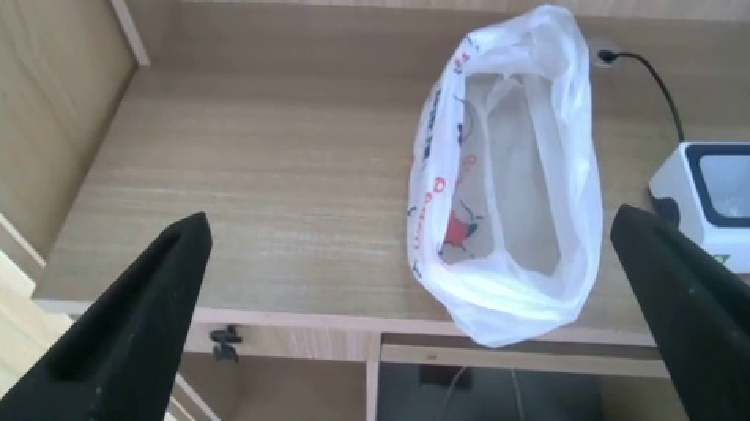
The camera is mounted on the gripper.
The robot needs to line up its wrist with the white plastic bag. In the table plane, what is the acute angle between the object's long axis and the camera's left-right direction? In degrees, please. 82
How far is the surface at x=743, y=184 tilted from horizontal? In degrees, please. 8
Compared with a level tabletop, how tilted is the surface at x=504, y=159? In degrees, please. 4
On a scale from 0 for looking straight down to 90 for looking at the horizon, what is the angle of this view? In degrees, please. 38
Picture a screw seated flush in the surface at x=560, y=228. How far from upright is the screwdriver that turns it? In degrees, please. 85
